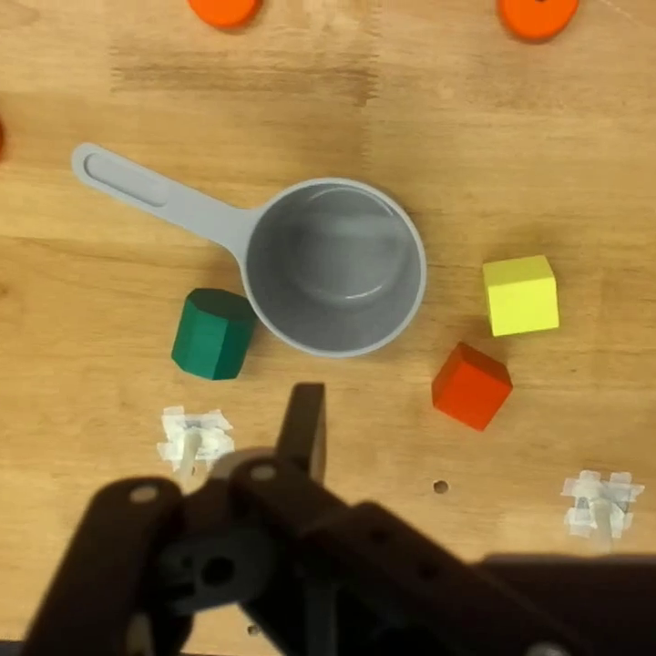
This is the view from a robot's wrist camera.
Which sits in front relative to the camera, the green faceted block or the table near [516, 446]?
The green faceted block.

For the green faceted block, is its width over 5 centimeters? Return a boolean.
False

